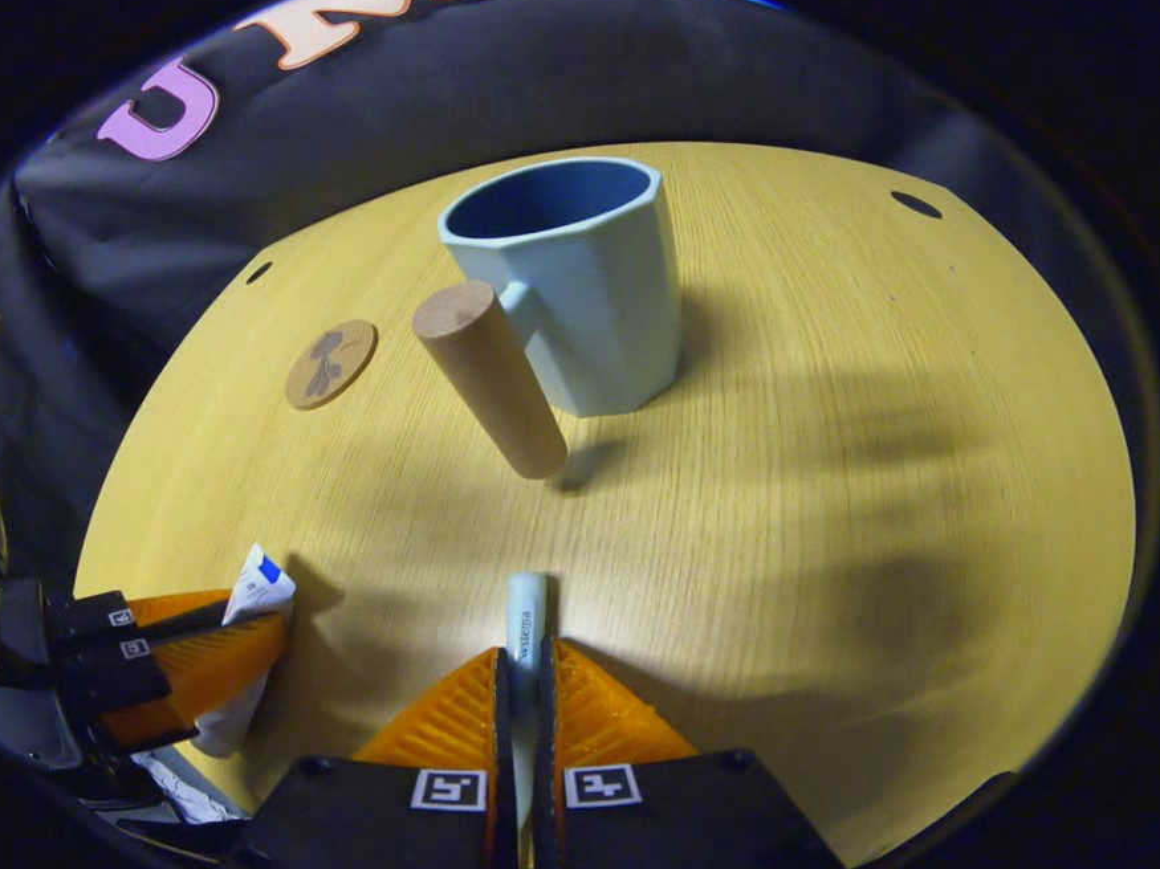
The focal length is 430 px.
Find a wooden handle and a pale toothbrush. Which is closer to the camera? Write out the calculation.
Wooden handle: at (489, 378), depth ≈ 10.2 cm
Pale toothbrush: at (525, 624), depth ≈ 13.9 cm
Comparison: 10.2 < 13.9
Answer: wooden handle
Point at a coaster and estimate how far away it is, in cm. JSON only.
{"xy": [330, 364], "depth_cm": 26.7}
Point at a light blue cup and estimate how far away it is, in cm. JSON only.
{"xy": [576, 276], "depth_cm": 10.7}
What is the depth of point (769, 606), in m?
0.123
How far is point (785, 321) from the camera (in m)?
0.170
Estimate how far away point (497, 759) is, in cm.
7.3
